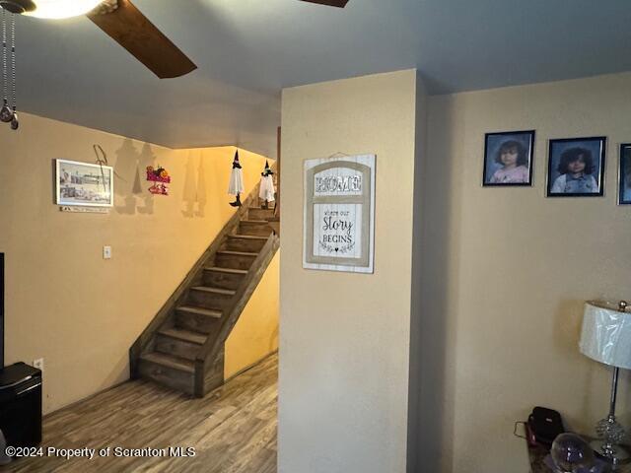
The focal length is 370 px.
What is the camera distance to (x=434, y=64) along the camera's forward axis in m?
1.55

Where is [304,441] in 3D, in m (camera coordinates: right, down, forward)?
(-0.06, 1.07, 1.90)

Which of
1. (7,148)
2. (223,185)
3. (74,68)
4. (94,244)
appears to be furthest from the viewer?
(223,185)

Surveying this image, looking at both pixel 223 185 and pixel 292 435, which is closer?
pixel 292 435

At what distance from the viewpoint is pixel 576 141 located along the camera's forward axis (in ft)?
5.48

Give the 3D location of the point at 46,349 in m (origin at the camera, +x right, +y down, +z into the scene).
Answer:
(-1.97, 0.83, 2.68)

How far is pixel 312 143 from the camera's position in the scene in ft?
5.98

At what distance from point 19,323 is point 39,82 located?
1668 mm

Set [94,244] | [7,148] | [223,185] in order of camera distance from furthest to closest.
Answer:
[223,185], [94,244], [7,148]

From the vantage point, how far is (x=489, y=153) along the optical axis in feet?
5.99

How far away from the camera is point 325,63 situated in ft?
5.14

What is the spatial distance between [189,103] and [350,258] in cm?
130

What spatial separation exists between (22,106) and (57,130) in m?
0.35

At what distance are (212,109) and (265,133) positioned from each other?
1.95ft

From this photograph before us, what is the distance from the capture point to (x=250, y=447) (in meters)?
2.44

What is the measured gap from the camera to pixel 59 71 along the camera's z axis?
1.69 metres

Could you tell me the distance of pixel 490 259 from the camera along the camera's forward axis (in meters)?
1.84

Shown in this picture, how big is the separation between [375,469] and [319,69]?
6.13 ft

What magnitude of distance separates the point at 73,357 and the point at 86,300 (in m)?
0.44

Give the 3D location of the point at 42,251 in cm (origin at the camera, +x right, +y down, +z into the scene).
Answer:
(-196, 11, 263)

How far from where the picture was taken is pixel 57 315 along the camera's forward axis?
2746mm

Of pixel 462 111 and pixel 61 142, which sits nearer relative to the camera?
pixel 462 111

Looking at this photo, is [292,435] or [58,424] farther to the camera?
[58,424]
